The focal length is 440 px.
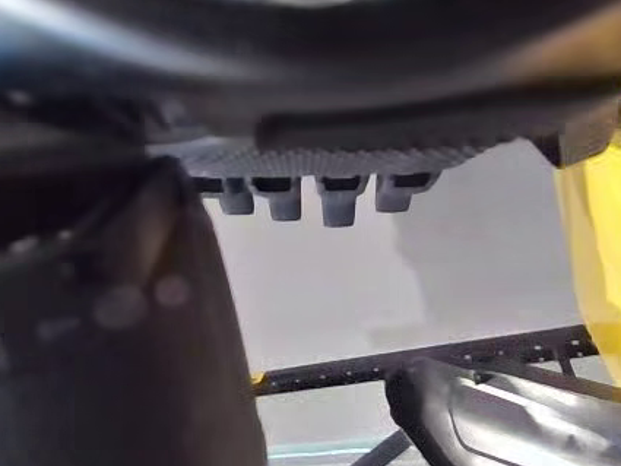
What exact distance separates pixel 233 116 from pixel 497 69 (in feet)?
0.11

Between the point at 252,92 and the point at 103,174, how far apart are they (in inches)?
0.85

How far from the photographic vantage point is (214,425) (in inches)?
2.65

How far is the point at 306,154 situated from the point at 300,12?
2.2cm

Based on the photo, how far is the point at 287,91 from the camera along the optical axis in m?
0.05

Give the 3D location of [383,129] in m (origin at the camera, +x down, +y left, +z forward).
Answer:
(-0.014, -0.010, 0.062)

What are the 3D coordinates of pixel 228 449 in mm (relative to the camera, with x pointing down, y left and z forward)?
(36, 14, 71)

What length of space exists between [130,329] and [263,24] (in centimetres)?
4.0

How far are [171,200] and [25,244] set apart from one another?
1.9 centimetres

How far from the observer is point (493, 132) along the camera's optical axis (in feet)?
0.21

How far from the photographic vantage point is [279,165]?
0.261ft

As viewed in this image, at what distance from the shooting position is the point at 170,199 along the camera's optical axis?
0.06 meters

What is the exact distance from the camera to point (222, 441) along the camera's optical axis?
6.9 cm

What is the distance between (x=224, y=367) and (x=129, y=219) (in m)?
0.03

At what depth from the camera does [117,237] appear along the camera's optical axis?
0.05m

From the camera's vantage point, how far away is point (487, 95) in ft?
0.19

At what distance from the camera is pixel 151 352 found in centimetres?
5.7

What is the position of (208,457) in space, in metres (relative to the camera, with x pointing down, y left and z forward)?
(0.035, 0.016, 0.067)
